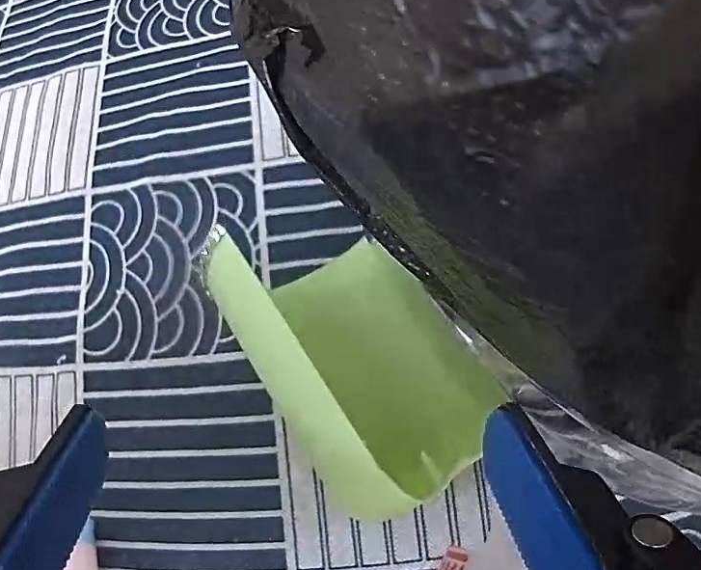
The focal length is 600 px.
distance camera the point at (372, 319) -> 18.9cm
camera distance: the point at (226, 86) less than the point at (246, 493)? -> no
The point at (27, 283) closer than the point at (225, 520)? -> no
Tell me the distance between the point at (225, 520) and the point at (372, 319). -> 8.2cm
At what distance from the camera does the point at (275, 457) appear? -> 18.8cm
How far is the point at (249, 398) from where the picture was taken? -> 19.5cm
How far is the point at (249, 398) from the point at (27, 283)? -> 10.7cm
